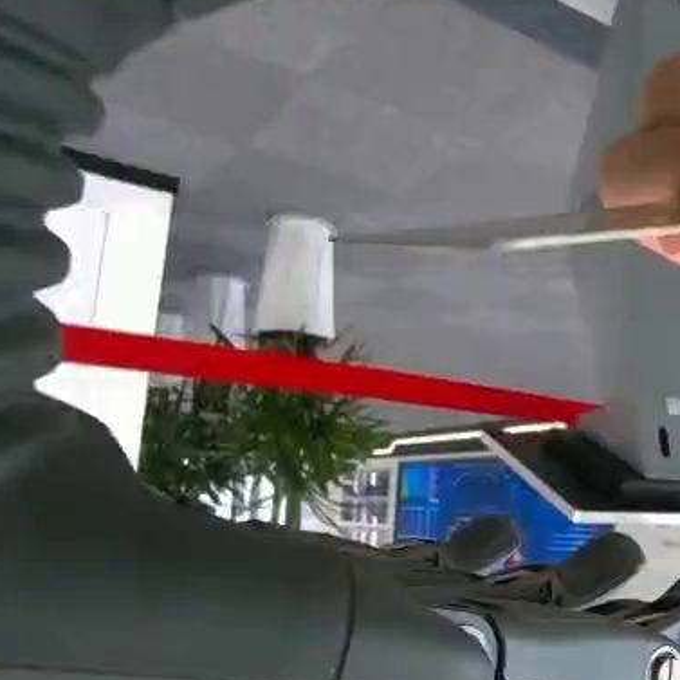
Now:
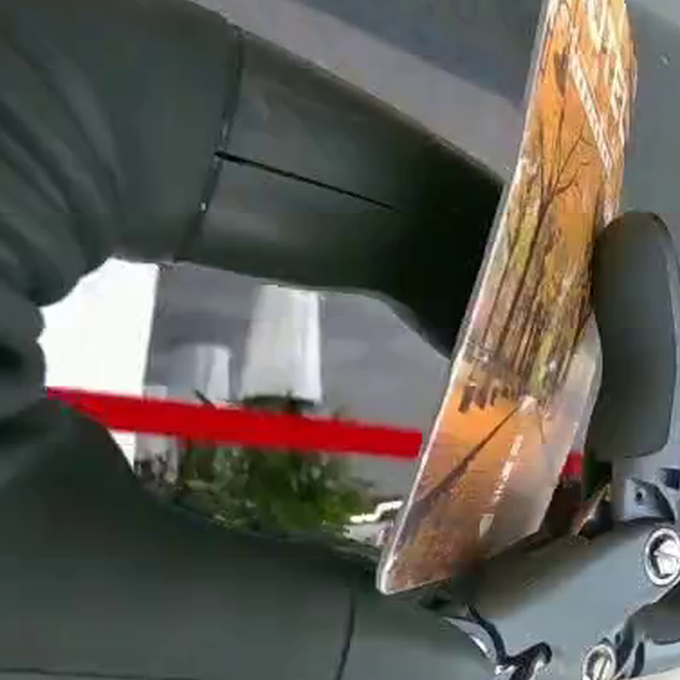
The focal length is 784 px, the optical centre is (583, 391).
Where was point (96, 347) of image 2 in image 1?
[112, 277]
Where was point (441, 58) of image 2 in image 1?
out of view
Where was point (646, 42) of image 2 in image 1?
out of view
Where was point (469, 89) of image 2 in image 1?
[487, 24]
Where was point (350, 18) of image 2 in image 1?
out of view
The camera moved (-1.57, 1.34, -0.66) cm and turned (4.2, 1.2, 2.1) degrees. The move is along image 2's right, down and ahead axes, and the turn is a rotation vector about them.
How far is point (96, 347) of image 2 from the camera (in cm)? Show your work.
In image 1: (112, 277)
Lens distortion: small
Without the rotation = (112, 277) rotated by (-4.2, -1.2, -2.1) degrees = (90, 352)
Shift in x = 90 - 96 = -6 px, too small to triangulate
Depth by eye: about 237.2 cm
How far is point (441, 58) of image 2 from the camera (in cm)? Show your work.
In image 1: out of view, so can't triangulate
Depth by eye: about 163.2 cm
